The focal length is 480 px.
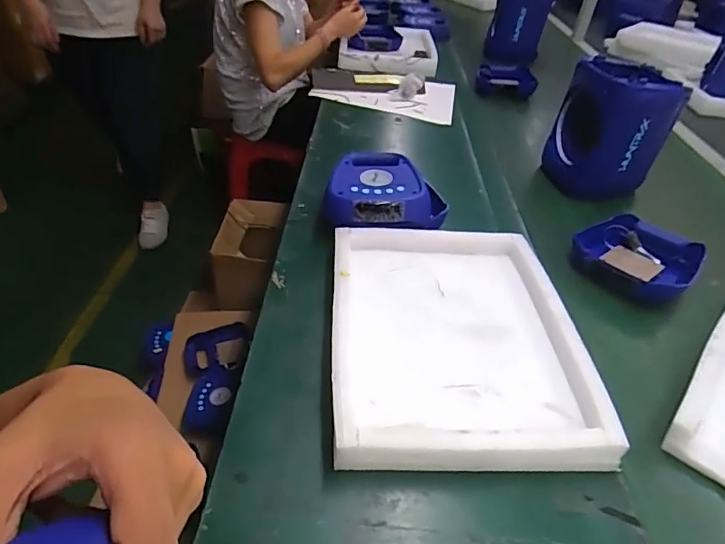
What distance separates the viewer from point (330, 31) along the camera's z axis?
1.399 meters

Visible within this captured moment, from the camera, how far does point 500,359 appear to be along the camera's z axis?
1.881 ft

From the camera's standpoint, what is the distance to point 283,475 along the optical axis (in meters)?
0.455

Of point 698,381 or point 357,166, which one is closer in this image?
point 698,381

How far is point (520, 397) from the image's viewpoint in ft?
1.748

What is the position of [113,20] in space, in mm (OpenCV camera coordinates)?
(-758, -764, 1468)

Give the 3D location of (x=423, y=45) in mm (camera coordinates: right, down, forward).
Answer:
(201, -745, 1585)

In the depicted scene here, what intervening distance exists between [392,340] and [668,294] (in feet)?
1.398

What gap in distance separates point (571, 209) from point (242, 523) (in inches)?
33.04

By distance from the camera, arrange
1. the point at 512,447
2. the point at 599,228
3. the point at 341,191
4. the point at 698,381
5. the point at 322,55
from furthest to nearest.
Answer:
the point at 322,55 > the point at 599,228 > the point at 341,191 > the point at 698,381 > the point at 512,447

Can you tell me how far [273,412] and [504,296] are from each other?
342 mm

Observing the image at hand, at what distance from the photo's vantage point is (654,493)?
1.688 feet

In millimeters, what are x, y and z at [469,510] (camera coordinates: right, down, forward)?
(99, 222, 449)

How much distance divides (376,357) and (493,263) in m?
0.262

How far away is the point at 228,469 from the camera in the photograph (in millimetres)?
454

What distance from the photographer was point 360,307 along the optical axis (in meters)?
0.596

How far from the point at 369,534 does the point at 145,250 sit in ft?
5.563

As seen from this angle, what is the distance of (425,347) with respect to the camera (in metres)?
0.575

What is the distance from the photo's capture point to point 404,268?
684 millimetres

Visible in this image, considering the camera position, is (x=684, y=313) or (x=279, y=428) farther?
(x=684, y=313)

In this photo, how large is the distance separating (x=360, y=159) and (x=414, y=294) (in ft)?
0.948

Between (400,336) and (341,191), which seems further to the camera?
(341,191)

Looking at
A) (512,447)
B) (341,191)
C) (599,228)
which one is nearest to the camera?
(512,447)
